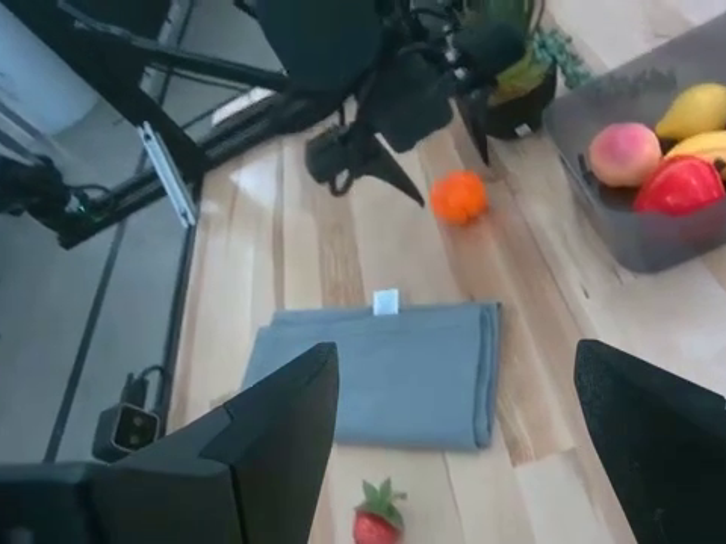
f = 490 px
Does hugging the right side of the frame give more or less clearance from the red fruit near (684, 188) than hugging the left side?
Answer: Less
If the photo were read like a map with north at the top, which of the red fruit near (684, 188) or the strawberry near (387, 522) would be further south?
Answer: The strawberry
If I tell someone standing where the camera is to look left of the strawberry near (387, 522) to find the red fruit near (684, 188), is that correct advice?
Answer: No
